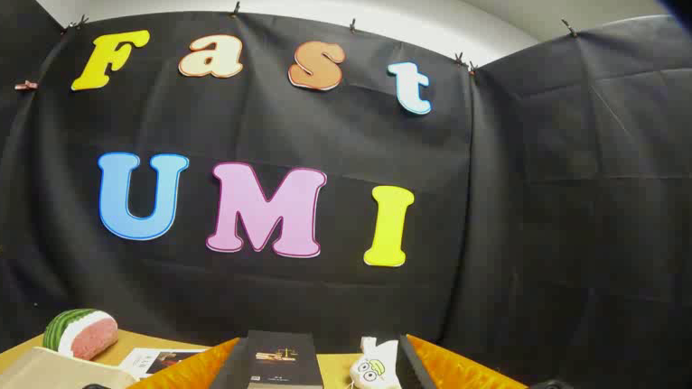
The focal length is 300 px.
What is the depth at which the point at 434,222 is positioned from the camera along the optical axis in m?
1.07

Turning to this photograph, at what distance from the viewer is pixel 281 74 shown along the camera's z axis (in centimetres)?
95.7

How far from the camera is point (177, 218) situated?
2.684 ft

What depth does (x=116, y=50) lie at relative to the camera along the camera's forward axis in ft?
2.54

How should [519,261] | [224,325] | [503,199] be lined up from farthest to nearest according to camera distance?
[503,199]
[519,261]
[224,325]

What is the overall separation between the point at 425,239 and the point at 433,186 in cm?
23.1

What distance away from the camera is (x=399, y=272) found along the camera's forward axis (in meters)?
1.01

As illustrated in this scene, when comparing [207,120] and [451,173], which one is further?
[451,173]

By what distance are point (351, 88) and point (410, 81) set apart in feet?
0.89

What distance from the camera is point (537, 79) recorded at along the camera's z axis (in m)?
0.91

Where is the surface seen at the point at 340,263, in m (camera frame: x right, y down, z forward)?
(-0.018, 0.261, 0.948)

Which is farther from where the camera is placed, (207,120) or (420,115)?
(420,115)

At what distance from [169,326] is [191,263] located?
274mm

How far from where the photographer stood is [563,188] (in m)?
0.80

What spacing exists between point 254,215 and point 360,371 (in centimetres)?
60.0

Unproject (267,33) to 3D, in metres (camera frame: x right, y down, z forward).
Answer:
(-0.286, -0.724, 0.962)

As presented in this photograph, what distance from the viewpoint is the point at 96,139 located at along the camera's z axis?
750 millimetres
